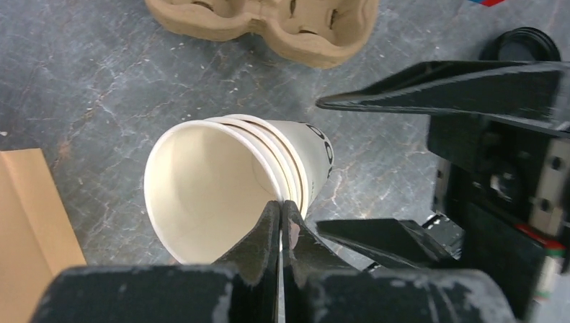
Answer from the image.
Input: From this vantage point, how far off is the black lid at (526, 45)?
Output: Roughly 0.405 meters
Input: Work out which of the surface at (407, 132) and the surface at (92, 252) is closer to the camera.
Output: The surface at (92, 252)
Input: Estimate how far the surface at (92, 252) lies from the black lid at (526, 45) in the physical scene.
Output: Roughly 0.592 meters
Input: What distance separates the surface at (422, 154) from the camera?
Output: Roughly 0.417 meters
Input: The surface at (83, 131) — depth?
Output: Roughly 0.331 meters
Input: Along the viewing direction, how far away is the surface at (160, 257)?
Output: Roughly 0.361 meters
Input: Judging from the image, how far is the surface at (109, 164) from the surface at (9, 127)?
Output: Roughly 0.100 meters
Input: Estimate how far from the lens the surface at (9, 127) is.
Output: Roughly 0.317 meters
